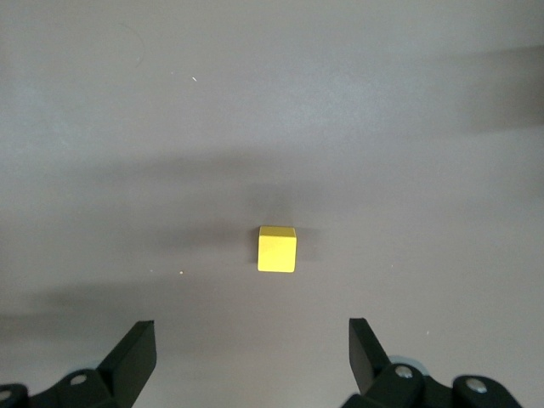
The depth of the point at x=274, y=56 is 42 cm.
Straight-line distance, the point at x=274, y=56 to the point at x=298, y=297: 34 cm.
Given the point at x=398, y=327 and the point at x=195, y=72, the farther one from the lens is the point at x=398, y=327.
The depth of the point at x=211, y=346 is 51 cm.
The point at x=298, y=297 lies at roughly 49 cm from the camera.
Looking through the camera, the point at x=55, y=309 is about 50 cm away.
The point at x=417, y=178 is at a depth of 45 cm.
